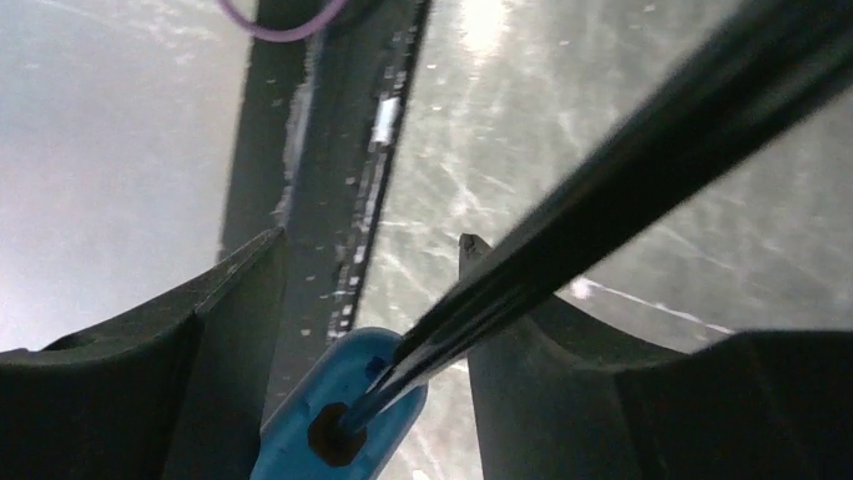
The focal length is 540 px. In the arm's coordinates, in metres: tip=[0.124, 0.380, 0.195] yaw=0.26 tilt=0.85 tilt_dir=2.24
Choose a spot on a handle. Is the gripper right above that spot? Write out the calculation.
Handle: at (351, 422)
Spot straight below the gripper: (513, 178)
Gap right in the picture ≈ 0.002 m
Gap up in the picture ≈ -0.043 m
Picture right, in the arm's axes = (cos(yaw), sin(yaw)) = (cos(0.26), sin(0.26)) = (0.966, 0.257)
Picture up, in the arm's axes = (-sin(yaw), cos(yaw)) = (-0.257, 0.966)
Move = gap right × picture right + gap up × picture up = 0.002 × (0.966, 0.257) + (-0.043) × (-0.257, 0.966) = (0.013, -0.041) m
New position = tip + move = (0.124, 0.380) + (0.013, -0.041) = (0.137, 0.339) m
Distance to move = √(0.013² + (-0.041)²) = 0.043 m
Lined up (within 0.02 m)? 0.043 ≥ 0.02, so no
